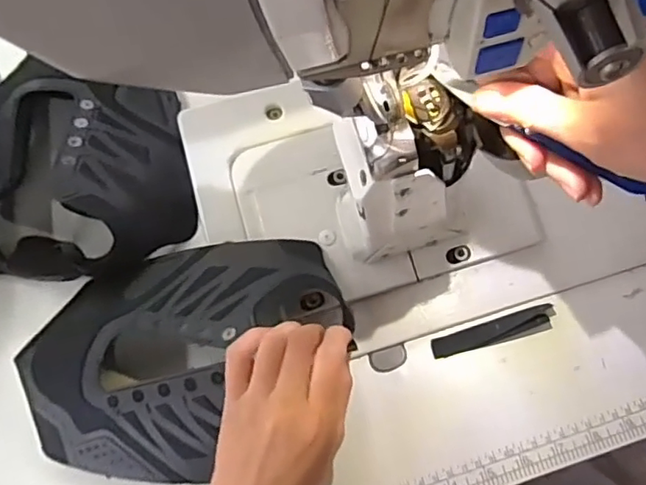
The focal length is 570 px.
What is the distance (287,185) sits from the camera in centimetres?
44.6

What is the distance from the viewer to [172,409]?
0.375 meters

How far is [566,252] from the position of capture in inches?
15.85

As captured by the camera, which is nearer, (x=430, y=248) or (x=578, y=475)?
(x=430, y=248)

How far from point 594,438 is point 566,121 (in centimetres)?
24.1

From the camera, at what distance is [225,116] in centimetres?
47.1

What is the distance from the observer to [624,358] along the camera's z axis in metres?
0.371

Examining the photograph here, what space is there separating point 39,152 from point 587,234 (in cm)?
44.2

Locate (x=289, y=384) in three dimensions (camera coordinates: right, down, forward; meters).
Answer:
(-0.016, 0.079, 0.324)

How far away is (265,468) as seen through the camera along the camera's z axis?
0.319m

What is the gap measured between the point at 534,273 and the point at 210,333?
0.753 feet

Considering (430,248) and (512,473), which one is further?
(430,248)

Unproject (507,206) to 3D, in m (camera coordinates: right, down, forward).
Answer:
(0.139, -0.027, 0.409)

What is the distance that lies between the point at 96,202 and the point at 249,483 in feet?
0.789

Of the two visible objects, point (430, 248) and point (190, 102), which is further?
point (190, 102)

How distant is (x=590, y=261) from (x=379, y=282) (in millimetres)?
161

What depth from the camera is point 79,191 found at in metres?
0.451

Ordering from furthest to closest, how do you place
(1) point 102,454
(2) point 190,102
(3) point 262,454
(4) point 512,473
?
(2) point 190,102 > (1) point 102,454 > (4) point 512,473 > (3) point 262,454

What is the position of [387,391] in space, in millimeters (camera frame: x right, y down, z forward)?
(47, 105, 397)

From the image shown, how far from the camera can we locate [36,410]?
0.420 metres

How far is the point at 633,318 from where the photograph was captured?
0.380 m

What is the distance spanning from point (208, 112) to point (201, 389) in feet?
0.720

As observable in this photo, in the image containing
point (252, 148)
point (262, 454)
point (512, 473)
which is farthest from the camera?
point (252, 148)
